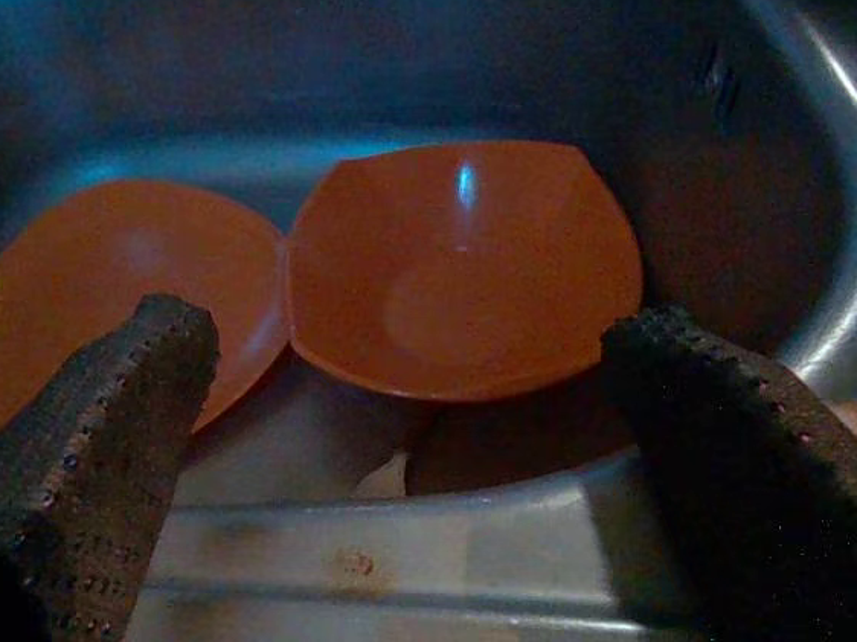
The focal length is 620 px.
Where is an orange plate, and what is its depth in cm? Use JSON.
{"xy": [462, 272], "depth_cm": 35.8}
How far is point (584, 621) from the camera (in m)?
0.080
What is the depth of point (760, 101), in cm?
19.3
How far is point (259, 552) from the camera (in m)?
0.094
